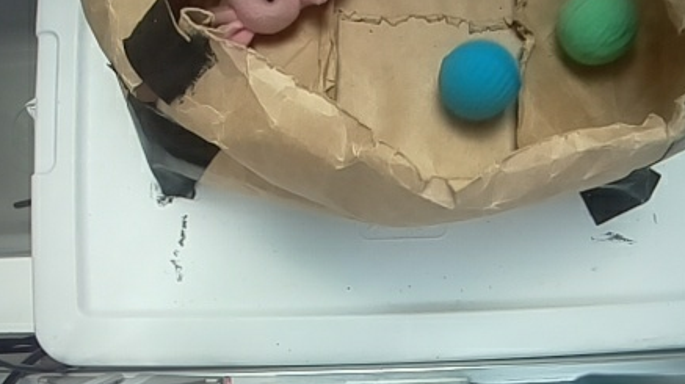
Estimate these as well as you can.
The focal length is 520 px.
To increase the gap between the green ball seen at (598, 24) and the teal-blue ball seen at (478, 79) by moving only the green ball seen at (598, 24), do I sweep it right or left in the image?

right

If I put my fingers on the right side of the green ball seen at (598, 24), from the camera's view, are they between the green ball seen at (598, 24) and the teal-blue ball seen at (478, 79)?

no

